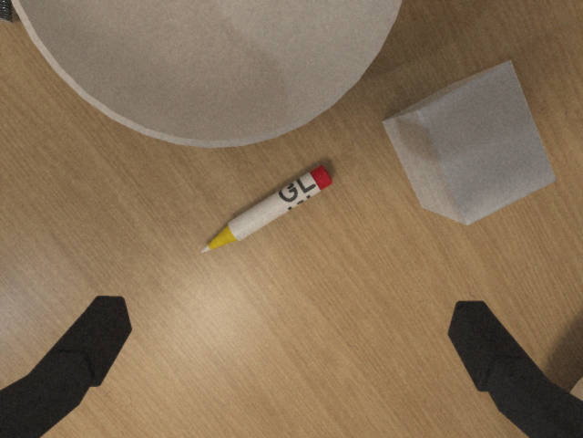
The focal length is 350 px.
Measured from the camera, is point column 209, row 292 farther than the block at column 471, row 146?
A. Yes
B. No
A
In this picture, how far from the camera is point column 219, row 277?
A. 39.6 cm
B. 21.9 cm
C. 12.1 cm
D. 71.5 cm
B
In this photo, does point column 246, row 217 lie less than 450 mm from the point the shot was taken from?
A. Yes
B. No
A
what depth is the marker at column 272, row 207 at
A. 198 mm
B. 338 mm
A
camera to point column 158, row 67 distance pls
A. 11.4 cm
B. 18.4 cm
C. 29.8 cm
B
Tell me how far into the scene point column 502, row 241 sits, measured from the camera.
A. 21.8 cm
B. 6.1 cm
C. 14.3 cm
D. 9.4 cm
A
